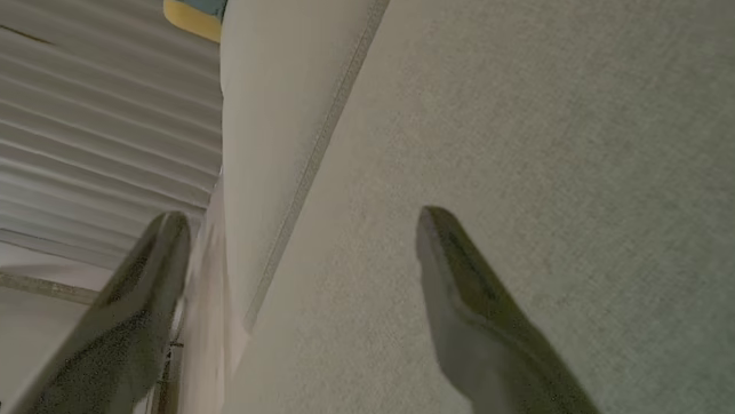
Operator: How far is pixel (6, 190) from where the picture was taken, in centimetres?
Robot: It's roughly 374.5 centimetres from the lens.
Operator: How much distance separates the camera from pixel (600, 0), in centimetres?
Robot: Roughly 20.1 centimetres.
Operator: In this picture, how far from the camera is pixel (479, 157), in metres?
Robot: It's about 0.238 metres away.
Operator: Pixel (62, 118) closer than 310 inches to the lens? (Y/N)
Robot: Y.
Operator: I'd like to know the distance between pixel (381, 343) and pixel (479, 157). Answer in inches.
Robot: Approximately 3.9 inches.
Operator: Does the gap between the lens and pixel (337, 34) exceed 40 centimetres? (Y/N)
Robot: Y.
